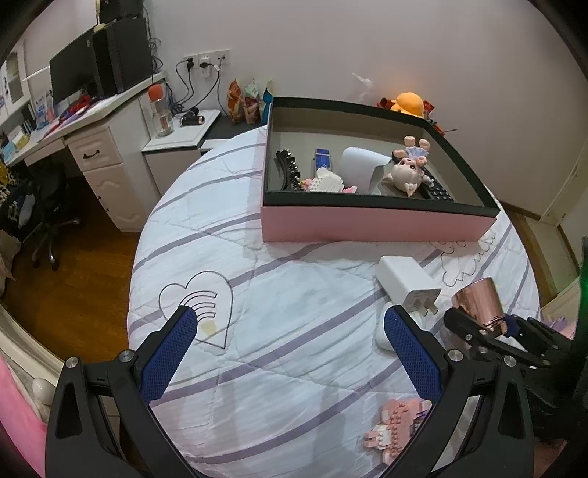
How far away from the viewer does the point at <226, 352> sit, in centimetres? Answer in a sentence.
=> The range from the camera to the point at <226, 352> is 15 centimetres.
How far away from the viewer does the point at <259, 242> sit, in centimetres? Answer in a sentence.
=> The range from the camera to the point at <259, 242> is 21 centimetres.
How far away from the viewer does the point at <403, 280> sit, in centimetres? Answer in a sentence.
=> The range from the camera to the point at <403, 280> is 16 centimetres.
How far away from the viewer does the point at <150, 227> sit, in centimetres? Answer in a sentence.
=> The range from the camera to the point at <150, 227> is 22 centimetres.
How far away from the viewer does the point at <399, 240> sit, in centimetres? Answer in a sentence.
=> The range from the camera to the point at <399, 240> is 22 centimetres.
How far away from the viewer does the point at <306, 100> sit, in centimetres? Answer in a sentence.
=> The range from the camera to the point at <306, 100> is 31 centimetres.
